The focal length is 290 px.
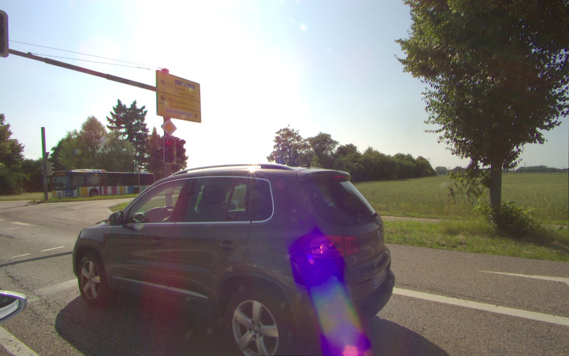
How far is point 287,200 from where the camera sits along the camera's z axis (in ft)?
7.73

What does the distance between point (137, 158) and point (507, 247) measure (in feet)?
201

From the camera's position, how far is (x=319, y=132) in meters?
51.1

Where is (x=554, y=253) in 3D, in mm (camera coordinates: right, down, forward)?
(5790, 1440, 6251)

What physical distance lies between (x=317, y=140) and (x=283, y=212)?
4558 centimetres

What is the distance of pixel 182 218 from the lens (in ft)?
9.76

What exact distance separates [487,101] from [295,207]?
7.03 meters

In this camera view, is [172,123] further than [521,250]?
Yes

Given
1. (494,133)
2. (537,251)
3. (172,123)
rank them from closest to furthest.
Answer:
(537,251) < (494,133) < (172,123)

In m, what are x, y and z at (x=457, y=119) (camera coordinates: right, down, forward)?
(4.77, -1.69, 8.04)

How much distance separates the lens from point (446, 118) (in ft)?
28.4

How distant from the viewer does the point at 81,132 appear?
4186 cm

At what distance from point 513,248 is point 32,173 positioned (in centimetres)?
8062

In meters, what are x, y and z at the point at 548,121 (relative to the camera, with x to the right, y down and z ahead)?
(6.12, -1.38, 6.76)

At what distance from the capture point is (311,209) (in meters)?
2.31

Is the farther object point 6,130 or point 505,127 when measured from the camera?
point 6,130

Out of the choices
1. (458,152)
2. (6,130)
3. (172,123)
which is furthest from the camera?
(6,130)

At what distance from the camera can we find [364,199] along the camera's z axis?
9.51 feet

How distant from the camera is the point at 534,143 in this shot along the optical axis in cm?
799

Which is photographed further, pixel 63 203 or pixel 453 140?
pixel 63 203

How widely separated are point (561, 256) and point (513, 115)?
9.97 ft

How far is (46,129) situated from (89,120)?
21.6 m

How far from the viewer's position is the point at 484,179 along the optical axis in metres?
8.08
